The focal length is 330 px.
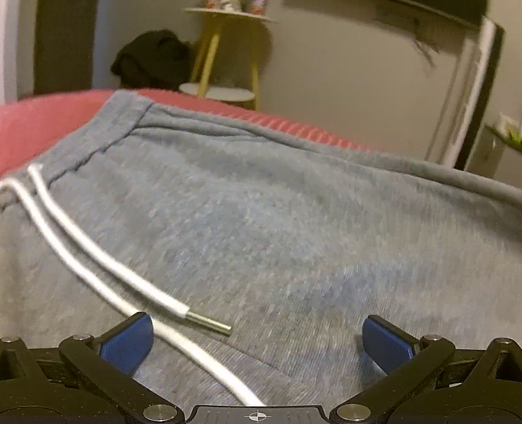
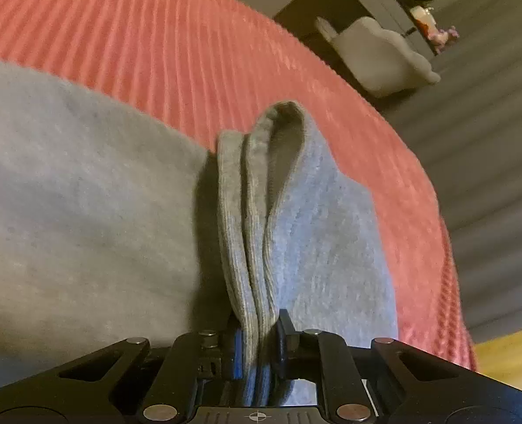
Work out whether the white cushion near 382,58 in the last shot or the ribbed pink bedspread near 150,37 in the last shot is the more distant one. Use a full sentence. Comparing the white cushion near 382,58 in the last shot with the ribbed pink bedspread near 150,37 in the last shot, the object at greater depth is the white cushion.
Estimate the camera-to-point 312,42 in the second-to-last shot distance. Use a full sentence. From the lens, point 312,42 in the second-to-last shot is about 164.2 centimetres away.
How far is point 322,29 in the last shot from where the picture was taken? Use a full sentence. The distance from the camera to point 322,29 in the last shot is 129.2 centimetres.
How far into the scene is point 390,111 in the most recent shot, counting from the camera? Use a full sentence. Seen from the camera, point 390,111 in the most recent shot lies at a depth of 158.6 centimetres.
